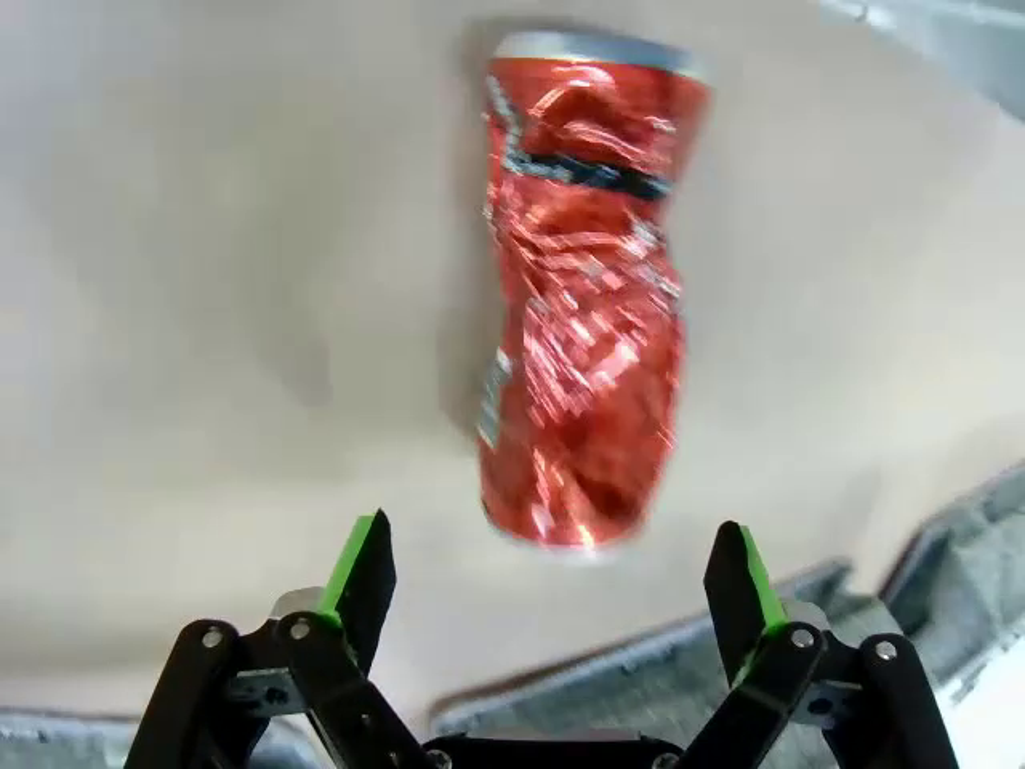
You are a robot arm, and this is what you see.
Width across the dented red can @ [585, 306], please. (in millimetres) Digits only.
41
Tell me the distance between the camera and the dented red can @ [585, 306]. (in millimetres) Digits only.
122
